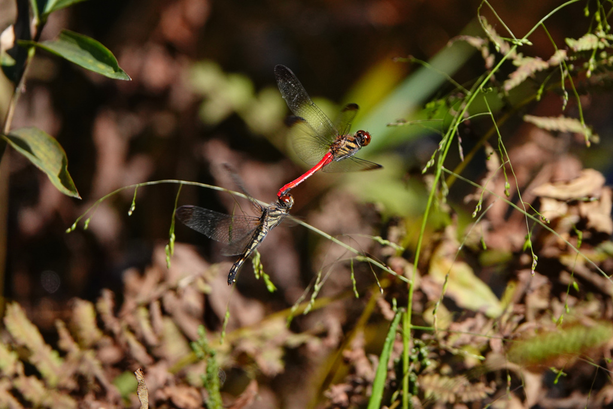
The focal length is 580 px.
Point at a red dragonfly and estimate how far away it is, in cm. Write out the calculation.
Pixel: (320, 132)
Endpoints: (275, 67), (348, 170)
Size in the image = √((348 − 275)² + (170 − 67)²) = 126 px
Actual size ≈ 4.4 cm
Distance = focal length × actual size / size in the image = 580 × 4.4 / 126 = 20.3 cm
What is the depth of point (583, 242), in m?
0.27
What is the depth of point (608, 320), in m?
0.26
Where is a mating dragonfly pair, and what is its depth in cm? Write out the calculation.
Pixel: (307, 148)
Endpoints: (221, 241), (350, 103)
Size in the image = √((350 − 221)² + (241 − 103)²) = 189 px
Actual size ≈ 6.6 cm
Distance = focal length × actual size / size in the image = 580 × 6.6 / 189 = 20.3 cm
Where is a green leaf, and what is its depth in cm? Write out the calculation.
Pixel: (84, 53)
Endpoints: (20, 41), (129, 76)
Size in the image = √((129 − 20)² + (76 − 41)²) = 114 px
Actual size ≈ 4.3 cm
Distance = focal length × actual size / size in the image = 580 × 4.3 / 114 = 21.9 cm
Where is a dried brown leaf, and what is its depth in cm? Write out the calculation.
Pixel: (573, 187)
Endpoints: (533, 193), (604, 181)
Size in the image = √((604 − 533)² + (193 − 181)²) = 72 px
Actual size ≈ 3.5 cm
Distance = focal length × actual size / size in the image = 580 × 3.5 / 72 = 28.2 cm
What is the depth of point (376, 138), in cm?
37.0
